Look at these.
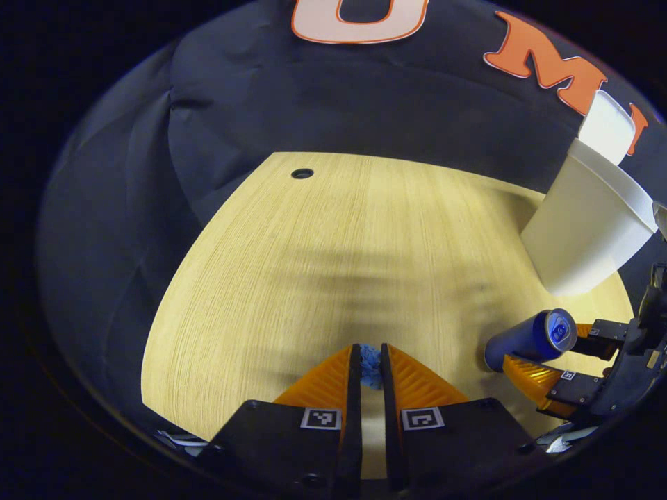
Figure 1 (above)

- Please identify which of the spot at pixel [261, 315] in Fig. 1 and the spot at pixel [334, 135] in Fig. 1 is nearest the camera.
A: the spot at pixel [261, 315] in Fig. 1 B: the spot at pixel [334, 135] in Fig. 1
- A
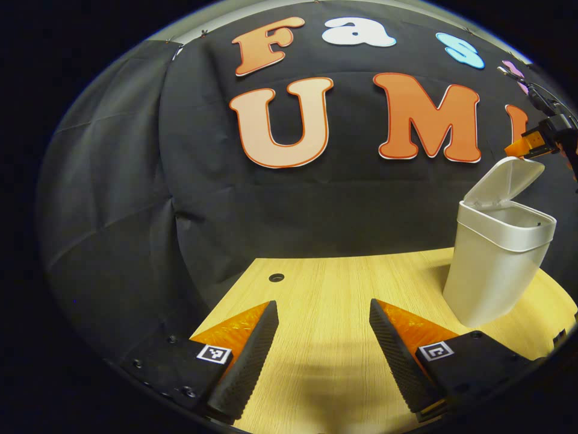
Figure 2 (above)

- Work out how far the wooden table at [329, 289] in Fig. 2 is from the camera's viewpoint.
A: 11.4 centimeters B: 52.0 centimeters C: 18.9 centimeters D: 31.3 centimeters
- B
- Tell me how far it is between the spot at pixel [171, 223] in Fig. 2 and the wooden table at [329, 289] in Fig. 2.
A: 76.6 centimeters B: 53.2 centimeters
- B
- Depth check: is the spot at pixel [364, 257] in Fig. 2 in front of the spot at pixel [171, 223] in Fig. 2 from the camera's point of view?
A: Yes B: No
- B
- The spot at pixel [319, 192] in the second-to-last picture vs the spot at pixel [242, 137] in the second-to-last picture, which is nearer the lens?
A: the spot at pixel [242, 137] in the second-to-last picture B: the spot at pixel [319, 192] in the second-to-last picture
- B
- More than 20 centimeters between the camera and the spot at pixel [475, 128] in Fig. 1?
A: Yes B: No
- A
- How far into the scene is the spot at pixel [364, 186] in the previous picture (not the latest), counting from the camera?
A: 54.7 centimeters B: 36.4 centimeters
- B
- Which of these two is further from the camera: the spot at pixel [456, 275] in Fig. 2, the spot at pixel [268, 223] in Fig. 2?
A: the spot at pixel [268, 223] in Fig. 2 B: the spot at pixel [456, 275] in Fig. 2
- A
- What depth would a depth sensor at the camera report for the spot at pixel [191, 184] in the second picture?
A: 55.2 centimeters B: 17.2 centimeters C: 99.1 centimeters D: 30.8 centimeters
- A
